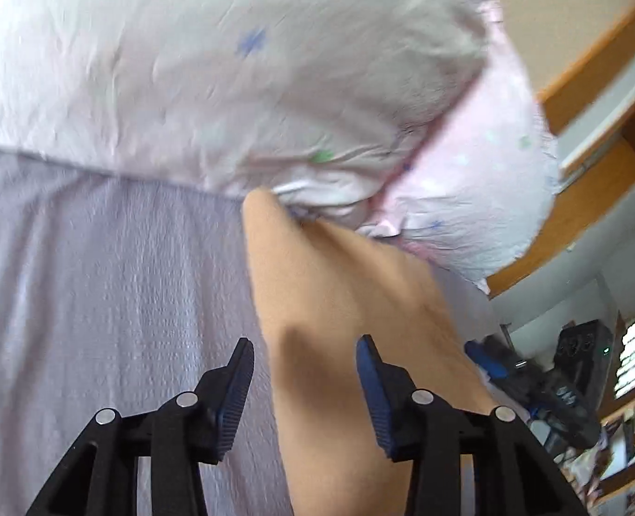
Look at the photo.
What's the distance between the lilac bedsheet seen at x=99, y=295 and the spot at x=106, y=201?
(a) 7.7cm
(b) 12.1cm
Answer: a
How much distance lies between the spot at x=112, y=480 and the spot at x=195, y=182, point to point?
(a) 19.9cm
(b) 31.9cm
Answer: a
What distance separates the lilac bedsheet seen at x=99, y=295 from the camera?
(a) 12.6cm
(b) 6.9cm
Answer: a
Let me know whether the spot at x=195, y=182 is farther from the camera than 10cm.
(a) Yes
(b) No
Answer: a
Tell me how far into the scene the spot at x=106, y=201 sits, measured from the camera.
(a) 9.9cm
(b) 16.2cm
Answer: b
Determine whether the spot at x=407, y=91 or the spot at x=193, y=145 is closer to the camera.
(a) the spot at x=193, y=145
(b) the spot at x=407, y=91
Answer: a
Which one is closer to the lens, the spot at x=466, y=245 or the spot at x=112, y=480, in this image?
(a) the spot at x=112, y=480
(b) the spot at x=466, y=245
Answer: a
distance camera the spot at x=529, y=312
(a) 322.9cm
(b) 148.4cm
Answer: a
